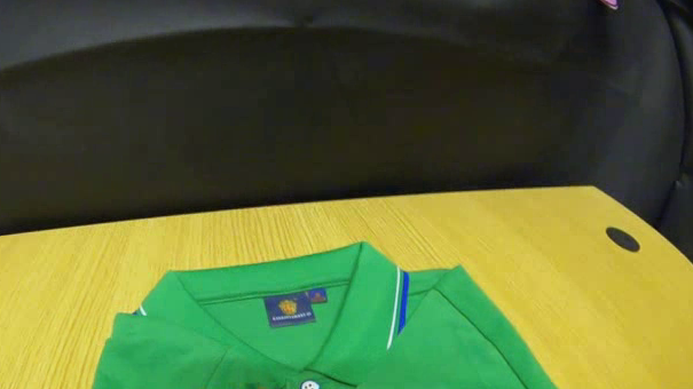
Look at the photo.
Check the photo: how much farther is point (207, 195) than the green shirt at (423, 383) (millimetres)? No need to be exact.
155
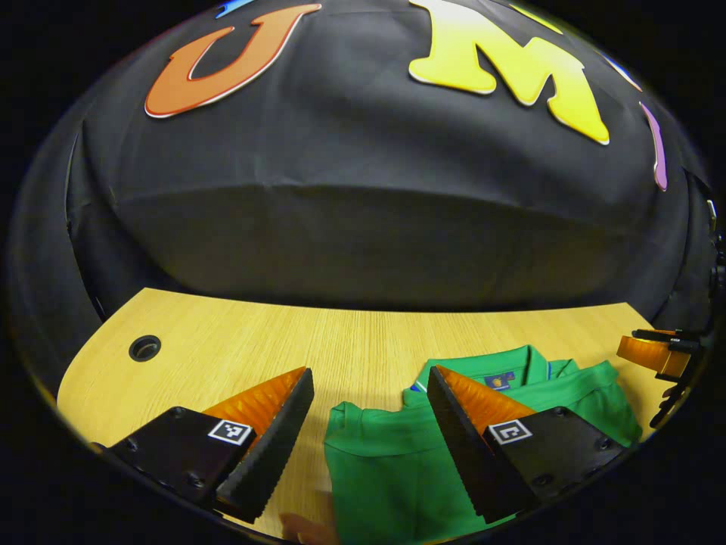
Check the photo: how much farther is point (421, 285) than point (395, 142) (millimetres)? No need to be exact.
84
